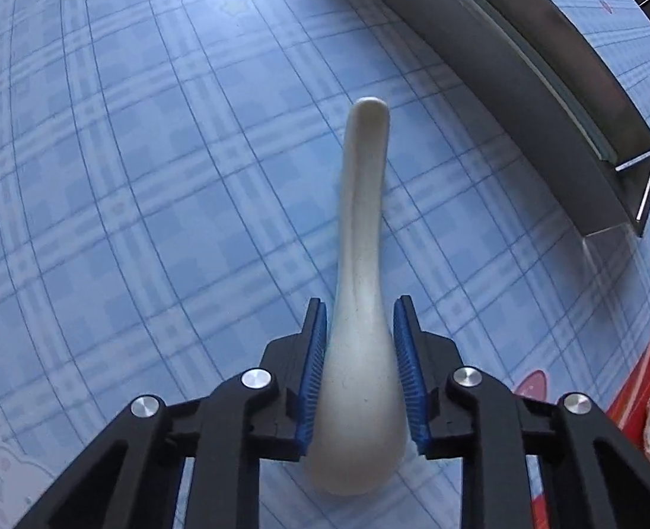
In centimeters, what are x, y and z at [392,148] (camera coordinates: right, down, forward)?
(3.0, -5.2, 15.6)

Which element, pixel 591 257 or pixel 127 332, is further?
pixel 591 257

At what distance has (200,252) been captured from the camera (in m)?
0.13

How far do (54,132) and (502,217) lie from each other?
0.708 ft

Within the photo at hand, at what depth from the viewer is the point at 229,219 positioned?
0.444 feet

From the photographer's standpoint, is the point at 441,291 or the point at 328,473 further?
the point at 441,291

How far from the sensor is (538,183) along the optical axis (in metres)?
0.17

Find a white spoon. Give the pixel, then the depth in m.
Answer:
(362, 255), 0.133 m

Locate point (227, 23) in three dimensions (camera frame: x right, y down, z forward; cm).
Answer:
(-5.1, -11.6, 14.7)

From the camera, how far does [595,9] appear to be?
25.0cm

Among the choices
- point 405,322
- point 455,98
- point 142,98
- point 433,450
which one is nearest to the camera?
point 433,450

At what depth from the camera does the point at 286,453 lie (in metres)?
0.07

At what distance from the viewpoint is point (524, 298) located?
0.523 feet

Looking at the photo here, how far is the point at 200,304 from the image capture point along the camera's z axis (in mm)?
128

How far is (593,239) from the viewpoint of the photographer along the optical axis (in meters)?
0.18

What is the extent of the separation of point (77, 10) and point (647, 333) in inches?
16.43

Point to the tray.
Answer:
(477, 12)

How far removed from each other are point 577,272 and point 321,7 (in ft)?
0.68

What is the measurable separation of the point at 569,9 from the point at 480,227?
28.7 cm
